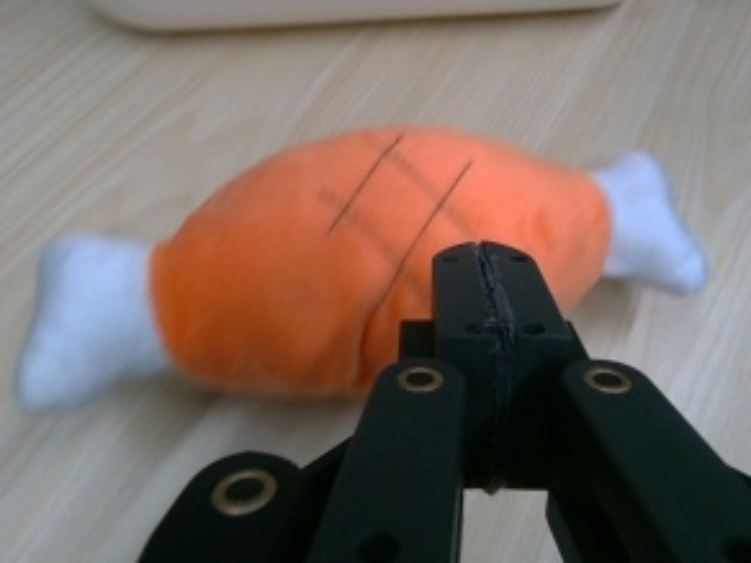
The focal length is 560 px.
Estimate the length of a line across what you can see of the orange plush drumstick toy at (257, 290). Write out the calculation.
Actual size ≈ 17.7 cm
Edge pixels: (20, 363), (657, 169)
Size in the image = √((657 − 20)² + (363 − 169)²) = 666 px
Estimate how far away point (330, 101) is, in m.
0.218
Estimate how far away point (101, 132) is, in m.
0.202
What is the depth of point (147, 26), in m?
0.217
